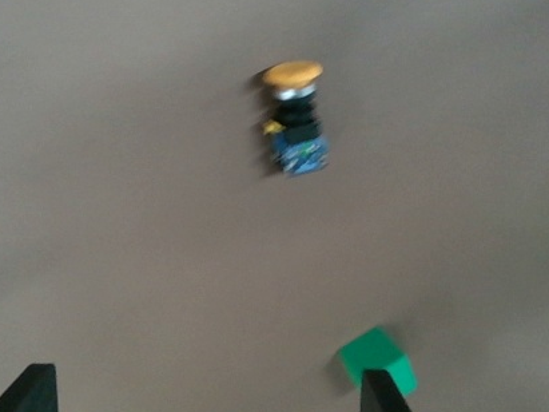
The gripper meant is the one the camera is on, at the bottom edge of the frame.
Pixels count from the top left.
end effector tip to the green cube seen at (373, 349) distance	38.1 cm
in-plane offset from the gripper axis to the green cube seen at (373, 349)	right 13.9 cm, then down 11.4 cm
